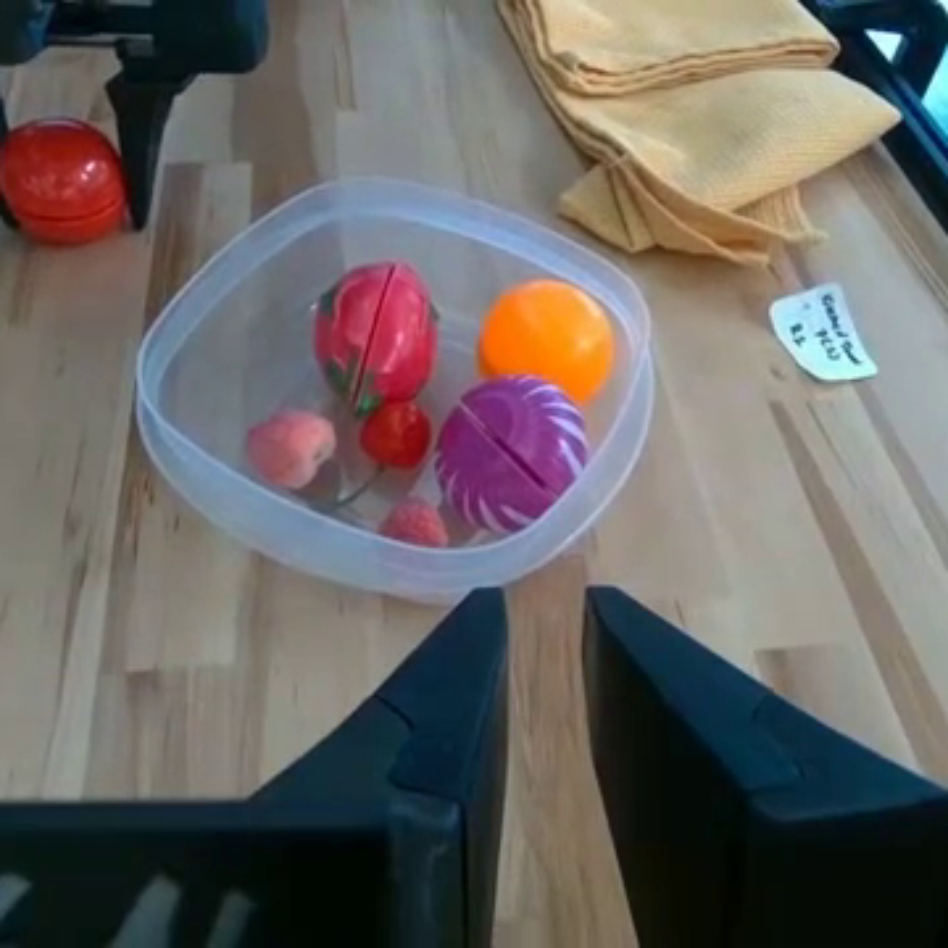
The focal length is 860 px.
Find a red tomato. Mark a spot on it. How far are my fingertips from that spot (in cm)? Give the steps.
Where the fingertips would meet: pixel (556, 626), depth: about 10.9 cm
Red tomato: pixel (59, 180), depth: about 37.3 cm
Forward = object depth - fingertip depth = 37.3 - 10.9 = 26.4 cm
Right of the fingertips: about -19.3 cm
Down from the fingertips: about -15.1 cm
Total distance = sqrt(forward^2 + right^2 + down^2) = sqrt(26.4^2 + (-19.3)^2 + (-15.1)^2) = 36.0 cm
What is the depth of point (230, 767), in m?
0.266
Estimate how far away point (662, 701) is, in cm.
7.4
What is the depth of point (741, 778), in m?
0.060
